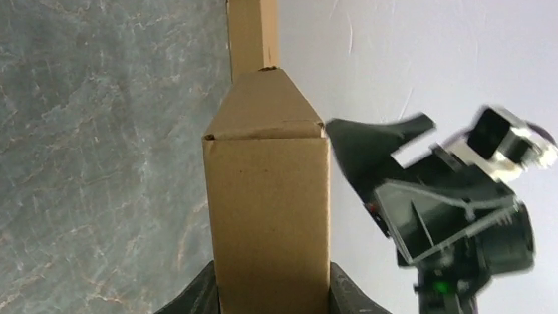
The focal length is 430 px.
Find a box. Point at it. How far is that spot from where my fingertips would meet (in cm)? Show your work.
Where the fingertips would meet: pixel (274, 265), depth ≈ 14.9 cm
Box: pixel (265, 143), depth ≈ 10.5 cm
Forward = object depth - fingertip depth = 10.5 - 14.9 = -4.4 cm
Right of the fingertips ≈ -0.1 cm
Down from the fingertips ≈ -3.5 cm
Straight-line distance = √(forward² + right² + down²) = √((-4.4)² + (-0.1)² + (-3.5)²) = 5.6 cm
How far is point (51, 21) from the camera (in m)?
0.297
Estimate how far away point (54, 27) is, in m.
0.300
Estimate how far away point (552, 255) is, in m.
0.770
